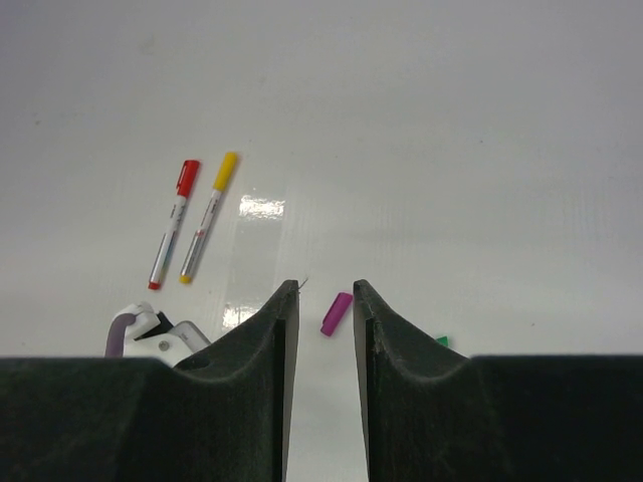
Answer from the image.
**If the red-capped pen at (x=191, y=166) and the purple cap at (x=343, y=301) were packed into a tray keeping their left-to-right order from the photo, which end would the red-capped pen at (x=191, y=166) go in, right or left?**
left

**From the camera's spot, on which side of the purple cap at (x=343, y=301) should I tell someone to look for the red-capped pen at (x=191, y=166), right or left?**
left

